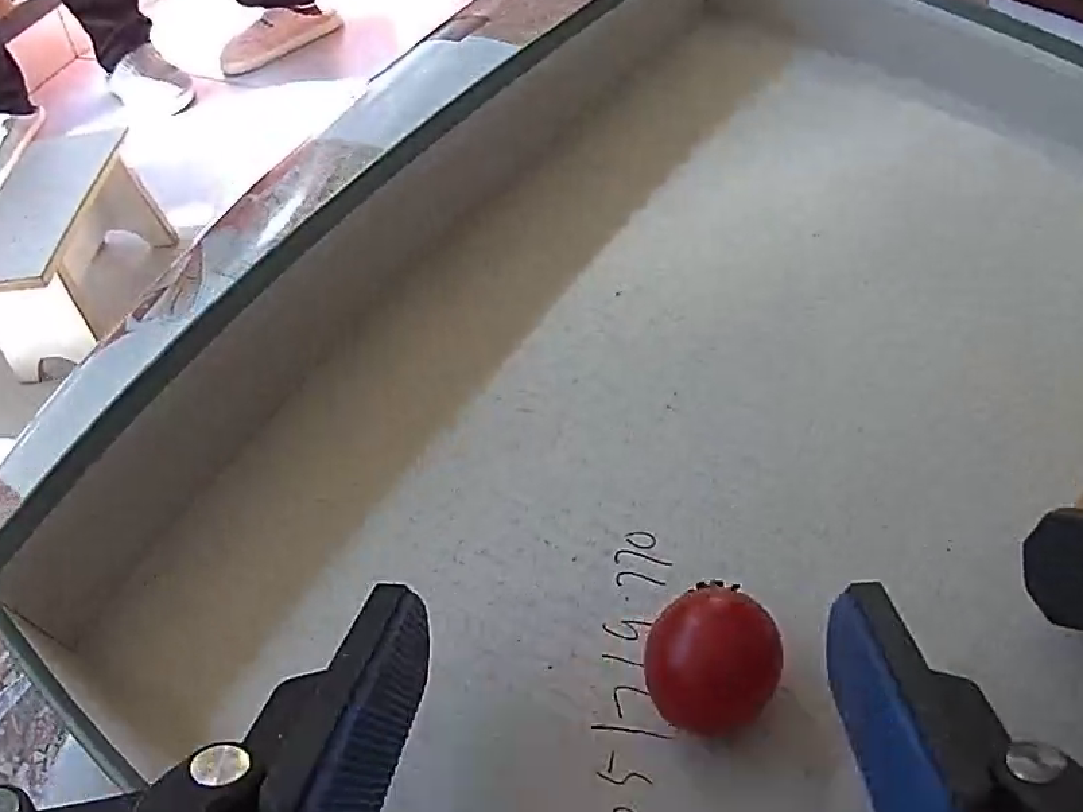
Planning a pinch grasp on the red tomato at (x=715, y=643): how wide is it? It measures about 2.1 cm.
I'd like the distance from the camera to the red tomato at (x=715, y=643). I'd say 11.9 cm.
